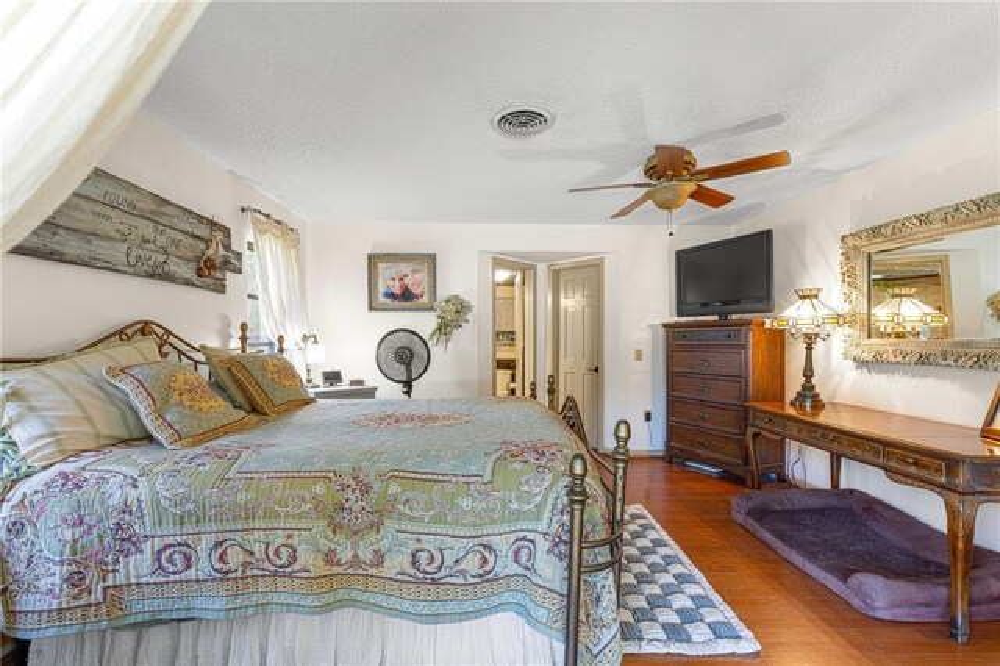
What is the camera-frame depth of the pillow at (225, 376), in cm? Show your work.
Edges: (201, 345), (251, 410)
Physical span across the view: about 42.8 cm
Apparent span = sqrt((251 - 201)^2 + (410 - 345)^2) = 82 px
Focal length: about 430 px
Depth = focal length * physical span / apparent span = 430 * 42.8 / 82 = 224.4 cm
